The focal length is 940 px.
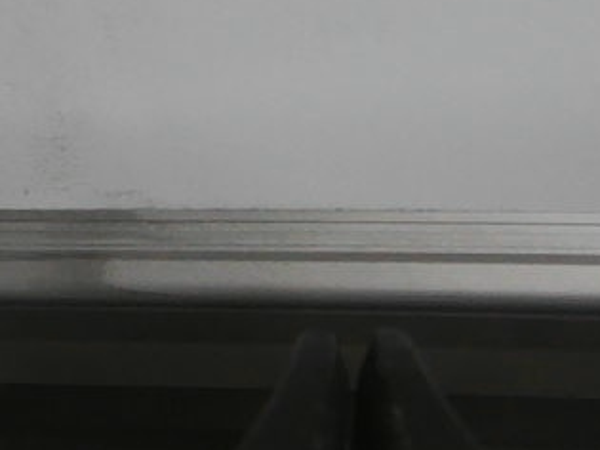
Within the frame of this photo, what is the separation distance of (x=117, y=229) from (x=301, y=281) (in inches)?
1.78

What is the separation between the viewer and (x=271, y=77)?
0.217 meters

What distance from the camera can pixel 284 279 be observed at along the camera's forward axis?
0.211 metres

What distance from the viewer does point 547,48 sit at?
0.671 feet

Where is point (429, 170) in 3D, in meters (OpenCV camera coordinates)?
(0.029, -0.012, 0.208)

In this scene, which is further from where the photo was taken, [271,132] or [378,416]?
[271,132]

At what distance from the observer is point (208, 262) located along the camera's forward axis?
0.215 m

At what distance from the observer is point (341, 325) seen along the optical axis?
210 mm

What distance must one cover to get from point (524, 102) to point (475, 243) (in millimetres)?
33

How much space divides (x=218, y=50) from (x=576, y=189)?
88 mm

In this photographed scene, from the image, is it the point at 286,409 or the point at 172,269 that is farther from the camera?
the point at 172,269

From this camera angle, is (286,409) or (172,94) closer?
(286,409)

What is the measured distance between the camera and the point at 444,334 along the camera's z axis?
208mm

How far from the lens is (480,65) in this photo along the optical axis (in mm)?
207

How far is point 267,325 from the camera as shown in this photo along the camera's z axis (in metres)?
0.214

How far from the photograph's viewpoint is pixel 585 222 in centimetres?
20.2

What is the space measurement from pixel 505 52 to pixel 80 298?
111 millimetres

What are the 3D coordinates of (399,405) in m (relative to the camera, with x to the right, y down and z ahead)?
(0.010, 0.018, 0.094)

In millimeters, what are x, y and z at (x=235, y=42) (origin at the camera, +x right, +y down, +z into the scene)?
(-15, -43, 219)

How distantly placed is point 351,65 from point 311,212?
0.035 meters
